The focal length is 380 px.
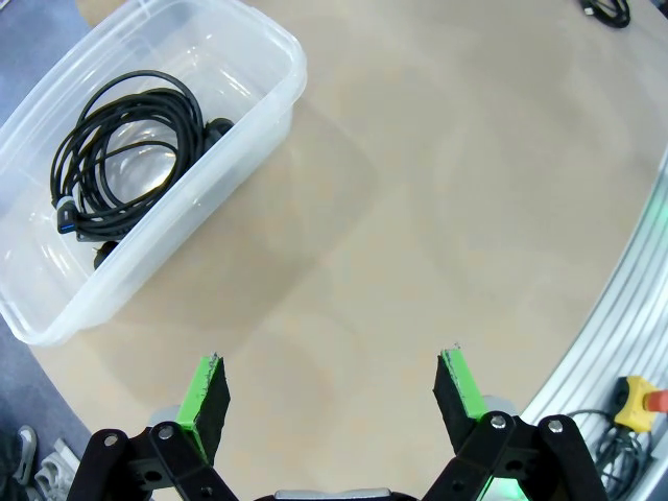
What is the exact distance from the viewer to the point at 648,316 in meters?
0.505

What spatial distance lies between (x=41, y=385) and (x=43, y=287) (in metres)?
1.291

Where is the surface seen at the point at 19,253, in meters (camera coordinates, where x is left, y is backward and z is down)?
(0.359, -0.325, -0.004)

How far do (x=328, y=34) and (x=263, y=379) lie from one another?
0.385 metres

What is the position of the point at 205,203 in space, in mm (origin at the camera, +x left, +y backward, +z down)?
(112, -315, -47)

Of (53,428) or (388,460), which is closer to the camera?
(388,460)

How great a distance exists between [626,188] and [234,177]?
1.551 feet

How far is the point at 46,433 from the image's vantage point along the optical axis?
3.657ft

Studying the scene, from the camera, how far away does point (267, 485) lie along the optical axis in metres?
0.323

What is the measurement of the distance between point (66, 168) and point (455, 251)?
0.432 m

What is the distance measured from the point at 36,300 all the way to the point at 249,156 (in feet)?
0.953

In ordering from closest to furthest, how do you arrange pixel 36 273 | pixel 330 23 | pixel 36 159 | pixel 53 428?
pixel 36 159, pixel 36 273, pixel 330 23, pixel 53 428

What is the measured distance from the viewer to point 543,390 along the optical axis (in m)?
0.485

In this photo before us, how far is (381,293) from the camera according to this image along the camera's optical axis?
1.158 feet

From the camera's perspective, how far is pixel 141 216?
0.294 meters

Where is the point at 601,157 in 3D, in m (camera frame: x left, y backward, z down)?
(-0.341, -0.383, -0.127)

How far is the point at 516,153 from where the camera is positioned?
37.8 cm

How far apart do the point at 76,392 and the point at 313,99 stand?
413mm

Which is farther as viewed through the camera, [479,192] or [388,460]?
[479,192]

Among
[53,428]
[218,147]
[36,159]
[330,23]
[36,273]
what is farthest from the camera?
[53,428]

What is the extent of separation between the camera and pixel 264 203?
362 millimetres

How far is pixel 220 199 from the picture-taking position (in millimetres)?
350

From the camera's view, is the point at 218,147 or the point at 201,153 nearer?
the point at 218,147
